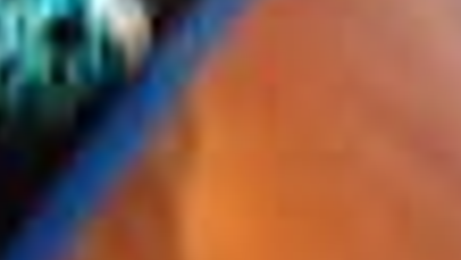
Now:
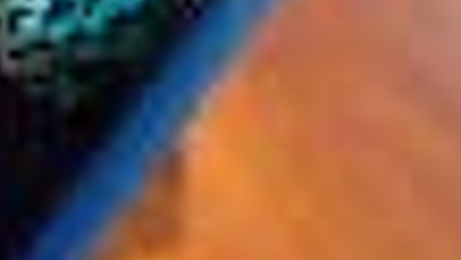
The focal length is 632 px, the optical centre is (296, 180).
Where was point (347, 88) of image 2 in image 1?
[311, 117]
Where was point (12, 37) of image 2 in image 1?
moved
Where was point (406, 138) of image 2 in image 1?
[369, 164]
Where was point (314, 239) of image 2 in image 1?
out of view
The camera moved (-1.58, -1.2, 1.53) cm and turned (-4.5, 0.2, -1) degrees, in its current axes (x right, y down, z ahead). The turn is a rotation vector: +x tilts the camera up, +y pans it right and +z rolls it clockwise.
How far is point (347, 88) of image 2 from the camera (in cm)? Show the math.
Match in image 1: (311, 117)
Lens distortion: small
Corrected for the turn = (311, 117) rotated by (4.5, -0.2, 1) degrees = (310, 67)
Disparity in x = 310 - 347 = -37 px
Pixels from centre = 310 - 296 = 14 px
Depth = (focal length * move right - pixels from centre * move ahead) / disparity = (632 * (-1.58) - 14 * 1.53) / (-37) = (-998.56 - 21.42) / (-37) = -1019.98 / (-37) = 27.6 cm
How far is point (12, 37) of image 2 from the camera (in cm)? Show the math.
Match in image 1: it moved, so can't triangulate
Depth: about 17.7 cm
